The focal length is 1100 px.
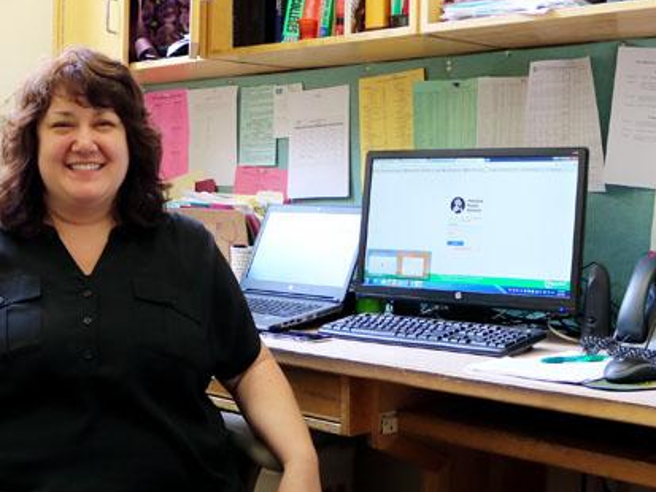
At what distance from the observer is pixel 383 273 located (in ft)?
7.42

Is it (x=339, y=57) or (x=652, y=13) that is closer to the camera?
(x=652, y=13)

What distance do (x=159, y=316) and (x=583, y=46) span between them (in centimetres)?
108

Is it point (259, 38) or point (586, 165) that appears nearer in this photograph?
point (586, 165)

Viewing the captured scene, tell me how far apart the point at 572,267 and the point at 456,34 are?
48 cm

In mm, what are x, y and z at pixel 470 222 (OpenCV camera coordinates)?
(279, -45, 2150)

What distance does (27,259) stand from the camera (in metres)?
1.59

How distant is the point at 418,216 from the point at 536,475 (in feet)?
1.99

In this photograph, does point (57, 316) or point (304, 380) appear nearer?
point (57, 316)

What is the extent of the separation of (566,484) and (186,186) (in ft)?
4.25

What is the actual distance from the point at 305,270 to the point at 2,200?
2.97 ft

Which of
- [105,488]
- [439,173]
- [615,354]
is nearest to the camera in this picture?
[105,488]

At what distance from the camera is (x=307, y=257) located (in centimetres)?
242

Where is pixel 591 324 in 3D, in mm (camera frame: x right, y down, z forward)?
(478, 142, 2007)

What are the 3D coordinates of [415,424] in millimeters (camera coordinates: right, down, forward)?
(153, 313, 1935)

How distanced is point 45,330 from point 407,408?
0.71 m

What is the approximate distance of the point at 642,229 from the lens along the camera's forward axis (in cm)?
210

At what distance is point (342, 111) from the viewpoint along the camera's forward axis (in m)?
2.60

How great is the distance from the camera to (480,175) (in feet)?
7.06

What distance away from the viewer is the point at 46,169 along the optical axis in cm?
161

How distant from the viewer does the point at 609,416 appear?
4.95 feet

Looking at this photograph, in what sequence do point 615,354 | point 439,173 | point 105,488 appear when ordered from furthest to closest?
point 439,173 > point 615,354 > point 105,488

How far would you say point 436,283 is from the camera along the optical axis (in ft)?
7.16
